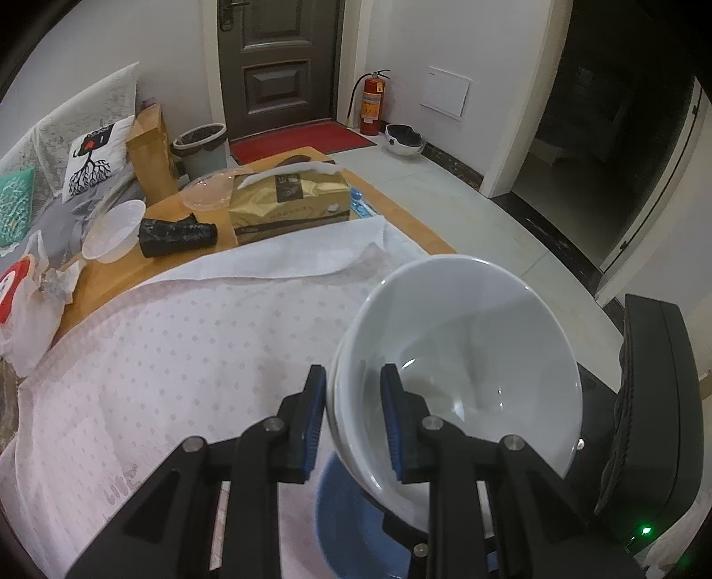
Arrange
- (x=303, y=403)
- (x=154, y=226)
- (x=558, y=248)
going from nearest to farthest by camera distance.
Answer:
(x=303, y=403) < (x=154, y=226) < (x=558, y=248)

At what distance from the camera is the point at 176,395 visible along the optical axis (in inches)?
8.78

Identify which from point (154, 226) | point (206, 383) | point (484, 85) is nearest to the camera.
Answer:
point (206, 383)

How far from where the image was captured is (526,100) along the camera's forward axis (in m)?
0.82

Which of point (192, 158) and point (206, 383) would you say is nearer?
point (206, 383)

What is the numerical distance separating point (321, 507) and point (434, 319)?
14.7cm

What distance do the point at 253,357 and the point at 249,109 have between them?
1.90m

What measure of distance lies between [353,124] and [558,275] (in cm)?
169.4

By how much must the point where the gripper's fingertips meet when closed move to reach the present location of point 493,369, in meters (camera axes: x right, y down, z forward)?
(0.086, 0.007, 0.019)

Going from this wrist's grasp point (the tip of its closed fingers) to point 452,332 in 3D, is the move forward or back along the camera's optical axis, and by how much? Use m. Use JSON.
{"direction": "forward", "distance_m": 0.019}

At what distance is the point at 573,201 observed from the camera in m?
1.60

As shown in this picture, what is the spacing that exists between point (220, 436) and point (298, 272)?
0.20 metres

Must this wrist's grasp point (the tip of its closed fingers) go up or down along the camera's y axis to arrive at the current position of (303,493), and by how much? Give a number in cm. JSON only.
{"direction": "down", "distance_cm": 12.9}

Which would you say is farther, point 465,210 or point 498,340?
point 465,210

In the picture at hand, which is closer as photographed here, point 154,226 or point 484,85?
point 154,226

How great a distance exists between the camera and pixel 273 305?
0.29 metres

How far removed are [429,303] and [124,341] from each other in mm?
346

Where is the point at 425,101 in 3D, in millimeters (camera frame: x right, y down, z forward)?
(431, -1226, 1306)

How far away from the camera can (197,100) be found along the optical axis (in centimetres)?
101.9

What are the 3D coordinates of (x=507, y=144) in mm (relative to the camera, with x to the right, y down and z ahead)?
(777, -803, 1066)

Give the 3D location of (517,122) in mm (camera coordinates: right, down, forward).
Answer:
(789, -874, 940)

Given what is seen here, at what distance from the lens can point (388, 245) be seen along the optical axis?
0.35 meters

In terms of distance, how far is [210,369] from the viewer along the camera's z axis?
9.65 inches

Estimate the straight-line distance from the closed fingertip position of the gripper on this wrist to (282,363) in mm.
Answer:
147

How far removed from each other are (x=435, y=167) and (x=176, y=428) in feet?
5.71

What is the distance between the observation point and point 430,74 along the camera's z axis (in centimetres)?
114.7

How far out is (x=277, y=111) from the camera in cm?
154.5
